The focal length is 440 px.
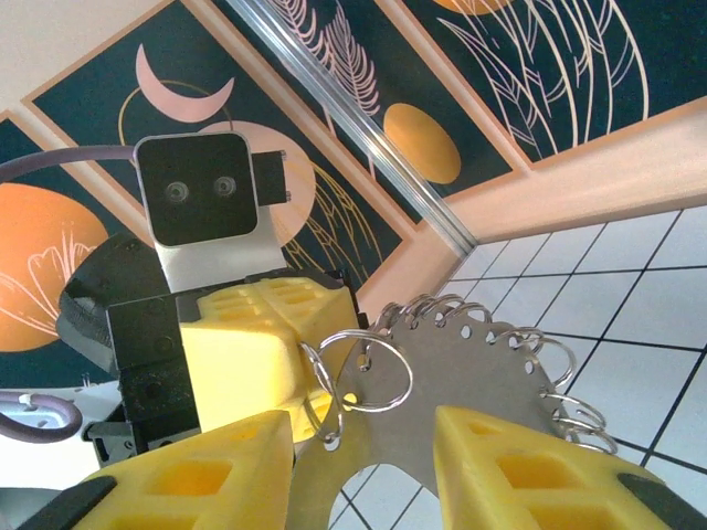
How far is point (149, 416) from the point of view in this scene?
160mm

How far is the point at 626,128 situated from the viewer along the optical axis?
508 millimetres

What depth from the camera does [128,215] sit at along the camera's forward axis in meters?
0.726

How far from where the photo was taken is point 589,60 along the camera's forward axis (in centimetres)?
47.8

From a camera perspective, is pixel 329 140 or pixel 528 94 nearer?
pixel 528 94

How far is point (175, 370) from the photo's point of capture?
0.165m

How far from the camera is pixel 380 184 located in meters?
0.886

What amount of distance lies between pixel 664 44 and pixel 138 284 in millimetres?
510

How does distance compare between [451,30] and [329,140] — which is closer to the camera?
[451,30]

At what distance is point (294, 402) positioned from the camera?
0.340ft

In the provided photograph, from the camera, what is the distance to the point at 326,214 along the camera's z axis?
2.775 ft

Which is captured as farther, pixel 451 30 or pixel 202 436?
pixel 451 30

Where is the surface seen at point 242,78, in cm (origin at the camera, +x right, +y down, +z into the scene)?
(-20.5, -35.2, 80.2)

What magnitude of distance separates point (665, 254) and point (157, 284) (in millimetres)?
505

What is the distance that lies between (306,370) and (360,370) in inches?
0.89

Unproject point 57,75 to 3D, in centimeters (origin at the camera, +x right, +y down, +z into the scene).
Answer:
(-47.7, -31.3, 69.8)

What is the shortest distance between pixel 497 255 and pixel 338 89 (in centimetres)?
43.1

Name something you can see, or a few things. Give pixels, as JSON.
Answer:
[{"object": "keyring", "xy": [409, 390]}]
